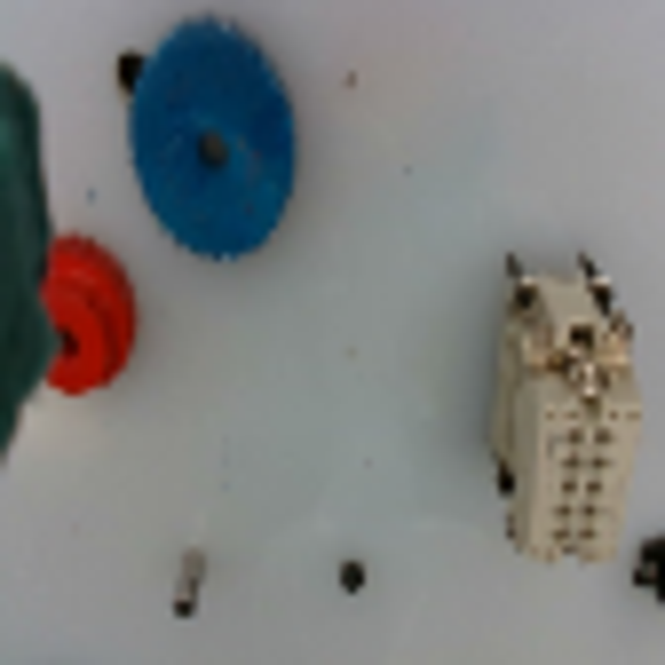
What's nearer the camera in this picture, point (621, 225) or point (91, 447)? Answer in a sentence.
For point (621, 225) versus point (91, 447), closer to the camera is point (621, 225).

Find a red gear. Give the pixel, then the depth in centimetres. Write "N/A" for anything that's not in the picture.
(83, 312), 31 centimetres

